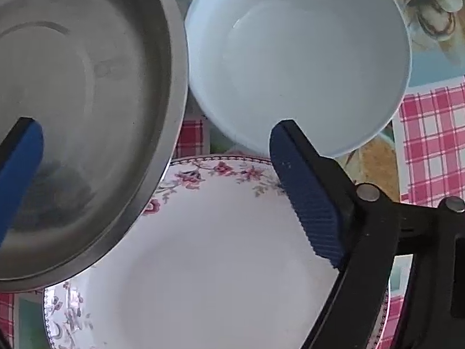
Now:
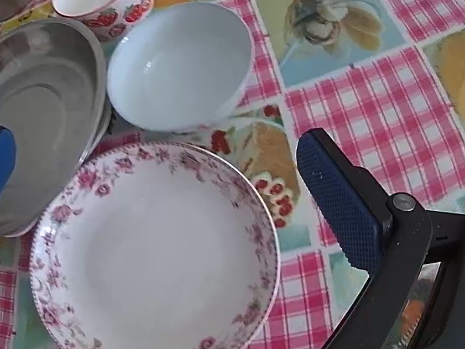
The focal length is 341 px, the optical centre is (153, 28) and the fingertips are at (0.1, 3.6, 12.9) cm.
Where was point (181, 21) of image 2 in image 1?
out of view
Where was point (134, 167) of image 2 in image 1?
[202, 183]
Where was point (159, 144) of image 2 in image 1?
[253, 158]
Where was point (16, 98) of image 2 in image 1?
[11, 37]
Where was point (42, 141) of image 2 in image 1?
[52, 114]
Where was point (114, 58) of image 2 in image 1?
[194, 6]
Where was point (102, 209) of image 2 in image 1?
[146, 232]
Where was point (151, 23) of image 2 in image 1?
out of view
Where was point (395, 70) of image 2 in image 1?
out of view
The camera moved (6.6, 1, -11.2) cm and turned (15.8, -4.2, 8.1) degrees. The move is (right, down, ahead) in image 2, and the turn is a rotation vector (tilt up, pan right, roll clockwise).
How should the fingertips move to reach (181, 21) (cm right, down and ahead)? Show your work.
Same point in image 1: out of view, so can't triangulate
Estimated depth ≈ 28.8 cm
Right of the camera = (x - centre x) × depth / focal length = (181 - 153) × 28.8 / 341 = 2.4 cm
Down from the camera = (y - centre y) × depth / focal length = (21 - 28) × 28.8 / 341 = -0.6 cm
From the fingertips = (right, down, depth) - fingertips = (2.4, -0.6, 28.8) - (0.1, 3.6, 12.9) = (2.3, -4.2, 15.9) cm
Between the fingers? no
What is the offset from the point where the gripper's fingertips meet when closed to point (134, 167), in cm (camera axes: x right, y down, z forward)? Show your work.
Same point in image 1: (202, 183)
Lens distortion: significant, but it mostly cancels in the depth
With the camera's turn undone = (202, 183) rotated by (-15.8, 4.2, -8.1) degrees = (273, 308)
Shift in y = 308 - 167 = 141 px
Pixels from centre = 308 - 28 = 280 px
Depth = (focal length × move down - pixels from centre × move ahead) / shift = (341 × 1 - 280 × (-11.2)) / 141 = (341 - (-3136)) / 141 = 3477 / 141 = 24.7 cm
Right of the camera ≈ -1.4 cm
Down from the camera ≈ 10.8 cm
From the fingertips = (right, down, depth) - fingertips = (-1.4, 10.8, 24.7) - (0.1, 3.6, 12.9) = (-1.5, 7.2, 11.8) cm
Between the fingers? no
